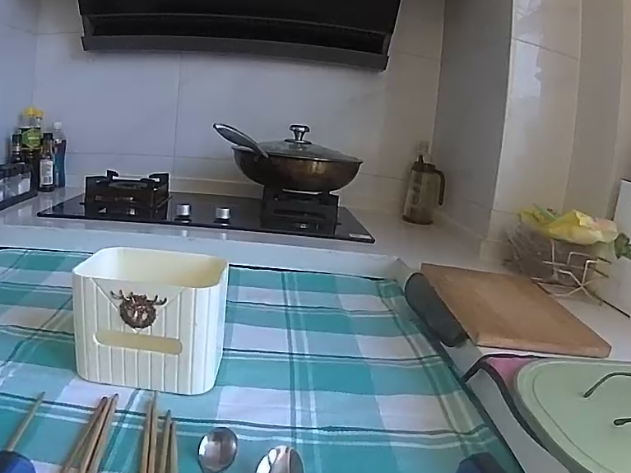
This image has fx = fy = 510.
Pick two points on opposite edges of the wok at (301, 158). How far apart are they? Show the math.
True size: about 29.2 cm
Endpoints: (235, 157), (360, 160)
Apparent size = sqrt((360 - 235)^2 + (160 - 157)^2) = 125 px
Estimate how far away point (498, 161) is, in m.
0.956
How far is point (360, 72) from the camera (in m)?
1.347
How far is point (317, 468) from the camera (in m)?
0.434
